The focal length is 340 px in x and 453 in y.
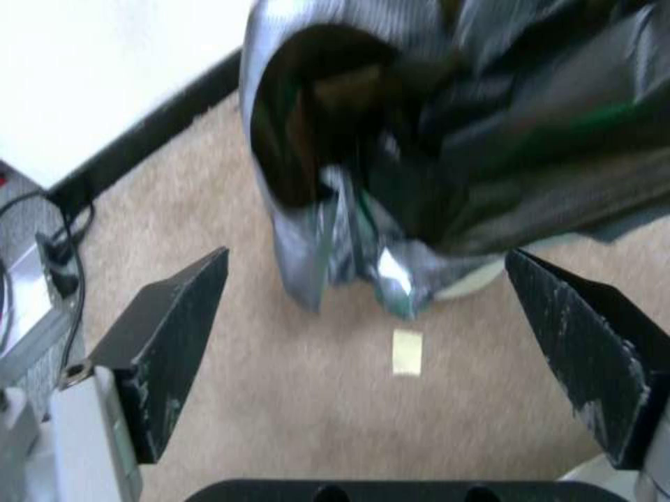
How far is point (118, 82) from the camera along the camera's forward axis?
54.9 cm

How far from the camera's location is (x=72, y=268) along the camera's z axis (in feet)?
1.92

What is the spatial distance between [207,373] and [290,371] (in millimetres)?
122

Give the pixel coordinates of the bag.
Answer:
[419,140]

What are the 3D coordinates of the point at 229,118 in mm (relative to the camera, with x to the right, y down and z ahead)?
(-196, -180, 621)

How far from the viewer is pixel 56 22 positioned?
1.514ft

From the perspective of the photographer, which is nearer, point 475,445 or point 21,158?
point 475,445

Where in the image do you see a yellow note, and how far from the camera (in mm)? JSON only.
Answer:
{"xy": [407, 352], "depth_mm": 427}

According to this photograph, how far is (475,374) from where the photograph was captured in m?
0.40

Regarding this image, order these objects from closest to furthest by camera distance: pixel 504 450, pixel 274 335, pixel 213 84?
pixel 504 450 < pixel 274 335 < pixel 213 84

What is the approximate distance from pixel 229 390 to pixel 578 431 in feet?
1.37

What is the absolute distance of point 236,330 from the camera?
0.49 meters

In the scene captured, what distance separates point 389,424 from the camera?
408 millimetres

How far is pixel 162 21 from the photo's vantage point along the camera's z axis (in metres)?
0.52

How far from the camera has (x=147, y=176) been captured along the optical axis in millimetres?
622

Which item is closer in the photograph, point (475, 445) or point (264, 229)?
point (475, 445)

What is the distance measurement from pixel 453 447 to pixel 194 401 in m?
0.34

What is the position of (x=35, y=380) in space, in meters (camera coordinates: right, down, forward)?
(-0.475, 0.153, 0.532)

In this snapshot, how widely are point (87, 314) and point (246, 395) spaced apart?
1.019 ft
